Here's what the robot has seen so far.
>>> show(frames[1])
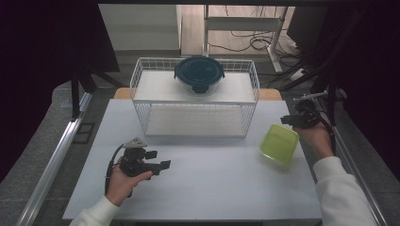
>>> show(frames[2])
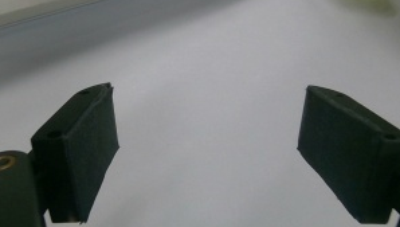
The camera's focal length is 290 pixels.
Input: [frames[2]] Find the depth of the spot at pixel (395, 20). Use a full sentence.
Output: The spot at pixel (395, 20) has a depth from the camera of 402 mm.
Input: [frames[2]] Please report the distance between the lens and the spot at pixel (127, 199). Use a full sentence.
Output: The range from the camera to the spot at pixel (127, 199) is 173 mm.
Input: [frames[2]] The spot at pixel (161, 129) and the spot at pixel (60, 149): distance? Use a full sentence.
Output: As the crow flies, the spot at pixel (161, 129) to the spot at pixel (60, 149) is 133 mm.
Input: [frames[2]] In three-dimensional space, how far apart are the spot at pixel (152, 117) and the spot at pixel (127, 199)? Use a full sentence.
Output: As the crow flies, the spot at pixel (152, 117) to the spot at pixel (127, 199) is 59 mm.
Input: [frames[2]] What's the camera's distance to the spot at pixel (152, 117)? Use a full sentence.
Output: The distance between the camera and the spot at pixel (152, 117) comes out to 206 mm.
